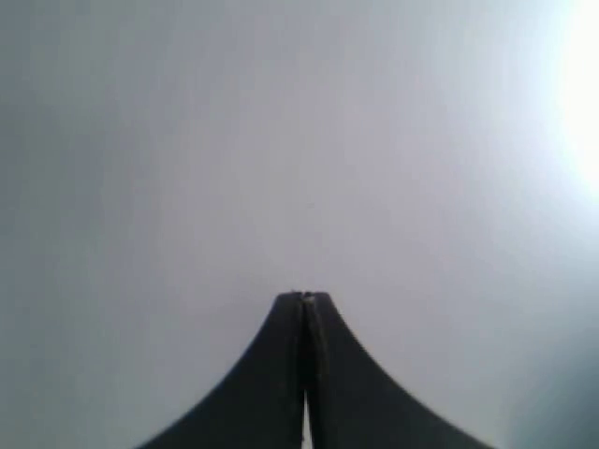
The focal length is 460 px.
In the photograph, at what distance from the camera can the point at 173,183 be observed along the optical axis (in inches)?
23.17

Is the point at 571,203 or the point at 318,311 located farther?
the point at 571,203

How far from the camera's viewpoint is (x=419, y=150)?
650mm

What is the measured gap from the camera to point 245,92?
1.958 ft

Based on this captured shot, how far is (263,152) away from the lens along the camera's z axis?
0.61m

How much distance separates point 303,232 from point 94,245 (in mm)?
267

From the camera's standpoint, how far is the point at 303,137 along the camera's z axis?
0.62 m

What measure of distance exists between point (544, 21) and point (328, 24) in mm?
300

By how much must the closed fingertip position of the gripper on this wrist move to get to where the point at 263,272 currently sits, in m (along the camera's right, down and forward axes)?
(-0.048, 0.062, 0.502)

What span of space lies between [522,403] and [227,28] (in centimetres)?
70.0

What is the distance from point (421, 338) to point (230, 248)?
0.31 metres

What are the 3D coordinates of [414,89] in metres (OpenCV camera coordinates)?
(0.161, -0.158, 0.639)

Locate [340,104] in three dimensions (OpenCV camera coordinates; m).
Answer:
(0.057, -0.134, 0.622)

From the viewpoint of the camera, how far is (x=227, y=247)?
1.999 ft

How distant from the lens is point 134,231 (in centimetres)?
58.4

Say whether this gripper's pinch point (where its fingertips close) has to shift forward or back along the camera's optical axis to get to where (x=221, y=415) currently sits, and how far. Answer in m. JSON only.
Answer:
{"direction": "back", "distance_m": 0.053}

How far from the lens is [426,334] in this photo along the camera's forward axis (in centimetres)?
67.2

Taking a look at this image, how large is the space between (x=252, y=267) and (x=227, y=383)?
54.8 centimetres

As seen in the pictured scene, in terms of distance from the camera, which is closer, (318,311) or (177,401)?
(318,311)

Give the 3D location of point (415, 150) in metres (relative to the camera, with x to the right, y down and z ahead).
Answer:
(0.165, -0.075, 0.649)

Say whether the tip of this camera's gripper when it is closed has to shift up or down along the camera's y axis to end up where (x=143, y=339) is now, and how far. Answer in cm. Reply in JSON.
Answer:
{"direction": "down", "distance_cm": 14.5}

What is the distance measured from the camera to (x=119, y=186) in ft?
1.89

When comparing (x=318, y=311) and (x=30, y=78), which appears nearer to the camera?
(x=318, y=311)

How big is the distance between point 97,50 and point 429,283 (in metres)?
0.53

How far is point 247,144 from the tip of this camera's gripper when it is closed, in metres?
0.50
